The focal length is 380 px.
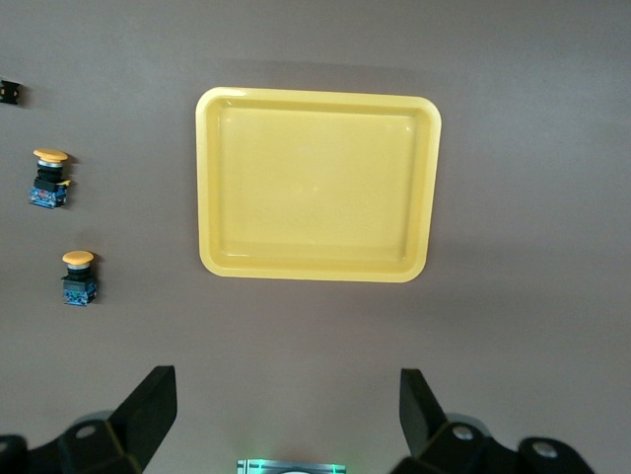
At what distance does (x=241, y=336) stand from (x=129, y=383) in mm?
211

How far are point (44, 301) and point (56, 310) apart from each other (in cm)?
2.2

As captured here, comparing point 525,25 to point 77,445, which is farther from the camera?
point 525,25

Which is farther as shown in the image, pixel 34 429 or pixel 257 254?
pixel 34 429

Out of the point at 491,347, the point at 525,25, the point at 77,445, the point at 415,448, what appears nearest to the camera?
the point at 77,445

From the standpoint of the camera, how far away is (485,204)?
22.61 inches

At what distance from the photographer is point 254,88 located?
20.88 inches

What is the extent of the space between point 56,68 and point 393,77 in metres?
0.465

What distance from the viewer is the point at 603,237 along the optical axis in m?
0.590

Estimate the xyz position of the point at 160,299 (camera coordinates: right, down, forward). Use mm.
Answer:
(-250, 97, 602)

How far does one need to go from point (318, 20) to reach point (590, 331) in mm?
645

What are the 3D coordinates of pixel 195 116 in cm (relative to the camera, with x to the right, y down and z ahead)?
(-17.3, -17.3, 53.8)

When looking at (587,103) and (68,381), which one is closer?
(587,103)

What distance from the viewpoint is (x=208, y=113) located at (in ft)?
1.687

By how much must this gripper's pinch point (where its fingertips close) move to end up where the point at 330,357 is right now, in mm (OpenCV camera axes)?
(32, 137, 466)

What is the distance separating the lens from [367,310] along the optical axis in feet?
2.003

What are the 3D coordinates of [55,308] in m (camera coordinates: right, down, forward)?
(-0.418, 0.112, 0.602)

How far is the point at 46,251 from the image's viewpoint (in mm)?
580

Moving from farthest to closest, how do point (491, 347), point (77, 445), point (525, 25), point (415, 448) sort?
point (491, 347) > point (525, 25) > point (415, 448) > point (77, 445)

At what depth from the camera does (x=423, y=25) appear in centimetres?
51.5

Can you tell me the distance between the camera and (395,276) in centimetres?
57.2

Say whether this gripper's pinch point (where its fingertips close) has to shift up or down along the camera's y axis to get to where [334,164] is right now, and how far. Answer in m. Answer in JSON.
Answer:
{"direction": "up", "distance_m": 0.167}

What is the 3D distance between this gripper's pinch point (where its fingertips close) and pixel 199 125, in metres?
0.434

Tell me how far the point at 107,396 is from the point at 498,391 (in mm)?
666

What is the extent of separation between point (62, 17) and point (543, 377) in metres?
0.911

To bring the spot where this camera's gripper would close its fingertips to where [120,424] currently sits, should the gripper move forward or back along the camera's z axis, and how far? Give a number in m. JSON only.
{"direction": "back", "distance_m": 0.051}

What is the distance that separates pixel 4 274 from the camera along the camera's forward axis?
1.926 feet
